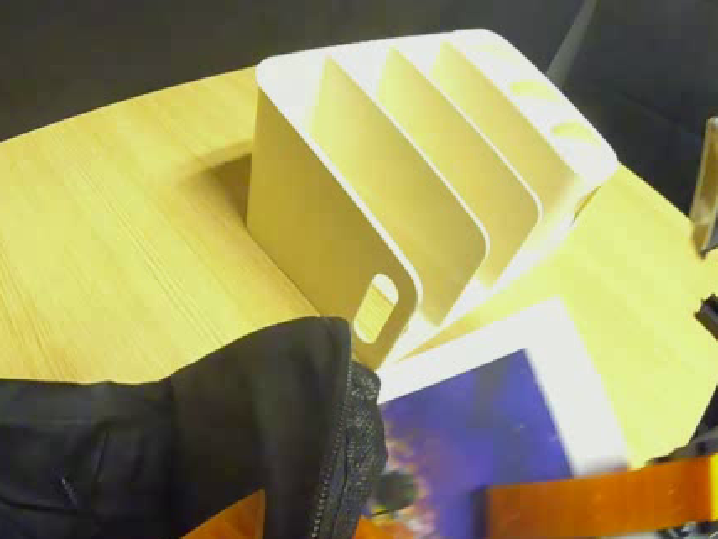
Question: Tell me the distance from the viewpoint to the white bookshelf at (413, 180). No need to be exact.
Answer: around 46 cm

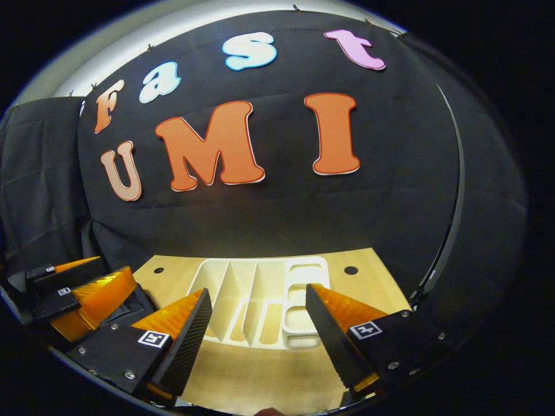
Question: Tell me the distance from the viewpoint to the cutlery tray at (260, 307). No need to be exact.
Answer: around 46 cm

